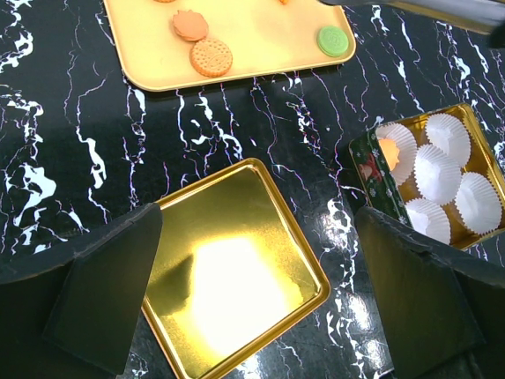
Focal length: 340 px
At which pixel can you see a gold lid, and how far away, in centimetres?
(237, 274), 35.4 cm
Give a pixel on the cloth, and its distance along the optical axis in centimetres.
I'd need a view that shows the cloth, and this one doesn't.
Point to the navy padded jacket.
I don't see a navy padded jacket.
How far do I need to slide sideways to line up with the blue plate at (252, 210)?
I can't find the blue plate in this picture.
